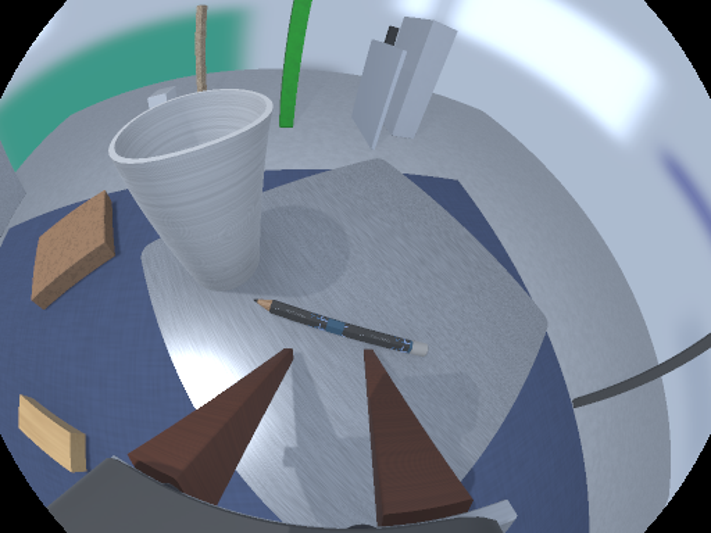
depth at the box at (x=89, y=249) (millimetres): 116
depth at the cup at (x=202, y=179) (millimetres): 74
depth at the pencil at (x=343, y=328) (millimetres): 151
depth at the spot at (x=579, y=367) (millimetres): 1021
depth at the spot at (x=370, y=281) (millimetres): 187
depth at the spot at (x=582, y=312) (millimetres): 1308
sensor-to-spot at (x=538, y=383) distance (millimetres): 163
